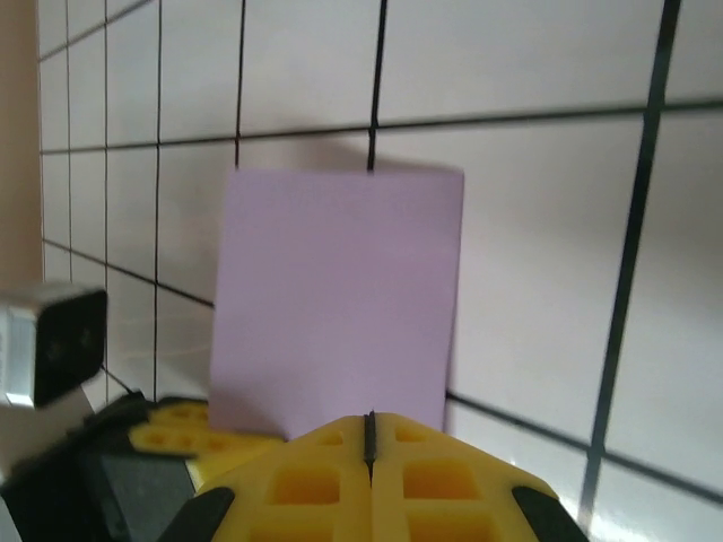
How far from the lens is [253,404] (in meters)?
0.19

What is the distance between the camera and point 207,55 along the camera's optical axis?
26.4 centimetres

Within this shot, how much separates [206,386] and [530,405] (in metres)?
0.21

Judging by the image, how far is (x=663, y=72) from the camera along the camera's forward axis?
0.387 ft

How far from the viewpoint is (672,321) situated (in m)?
0.12

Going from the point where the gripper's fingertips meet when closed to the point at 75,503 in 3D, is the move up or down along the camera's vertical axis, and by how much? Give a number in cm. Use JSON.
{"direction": "down", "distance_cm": 5.1}

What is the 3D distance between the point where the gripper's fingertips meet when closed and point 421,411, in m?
0.09

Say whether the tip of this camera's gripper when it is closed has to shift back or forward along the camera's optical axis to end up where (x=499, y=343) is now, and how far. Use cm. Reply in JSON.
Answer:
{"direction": "forward", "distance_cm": 6.0}

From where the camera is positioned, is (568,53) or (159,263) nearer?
(568,53)

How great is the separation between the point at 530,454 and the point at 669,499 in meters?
0.04

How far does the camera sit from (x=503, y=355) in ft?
0.50

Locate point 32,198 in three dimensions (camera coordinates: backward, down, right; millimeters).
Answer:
(-531, -93, -395)

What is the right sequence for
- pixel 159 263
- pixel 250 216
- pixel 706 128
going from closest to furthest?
pixel 706 128 → pixel 250 216 → pixel 159 263

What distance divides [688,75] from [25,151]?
637 millimetres

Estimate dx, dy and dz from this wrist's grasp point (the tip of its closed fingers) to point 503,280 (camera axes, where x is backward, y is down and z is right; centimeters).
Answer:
(-5.8, -3.3, 4.6)

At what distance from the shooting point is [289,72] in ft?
0.71

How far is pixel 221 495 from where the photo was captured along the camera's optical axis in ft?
0.20

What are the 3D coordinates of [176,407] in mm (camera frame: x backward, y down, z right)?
(-207, 61, -86)

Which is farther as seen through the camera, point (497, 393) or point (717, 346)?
point (497, 393)

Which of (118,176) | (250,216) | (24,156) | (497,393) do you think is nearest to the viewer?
(497,393)

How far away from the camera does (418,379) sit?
17.3 centimetres

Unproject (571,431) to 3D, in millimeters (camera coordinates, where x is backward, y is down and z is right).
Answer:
(-139, 49, 66)

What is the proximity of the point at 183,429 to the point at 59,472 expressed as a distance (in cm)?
4.4

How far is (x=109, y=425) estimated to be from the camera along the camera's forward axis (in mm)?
189

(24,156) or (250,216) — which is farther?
(24,156)

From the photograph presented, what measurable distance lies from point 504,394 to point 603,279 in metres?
0.05
